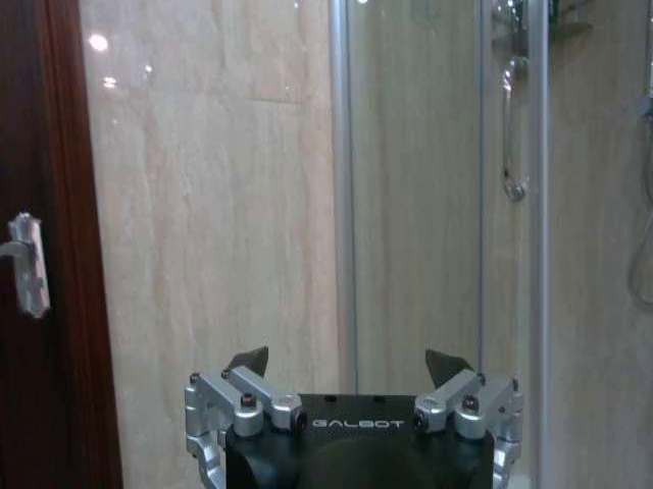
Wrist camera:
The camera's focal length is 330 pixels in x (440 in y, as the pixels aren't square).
Tell me the distance from the viewpoint to pixel (x=115, y=221). Tell me briefly. 590mm or so.
How much distance lies between pixel (x=145, y=325) and pixel (x=32, y=88), point to point? Answer in a sentence. I'd say 349mm.
What's the depth of pixel (x=399, y=212) in this frame? Tell me briefly. Close to 678mm.
From where this photo was taken, how far away is pixel (x=32, y=88)? Tell me briefly. Close to 553mm.
Work out how far pixel (x=501, y=43) is from the camera's viewpoint. Tell me briefly. Approximately 491mm.
At what distance from the camera does pixel (x=145, y=325) appear? Tell me briefly. Roughly 621mm.
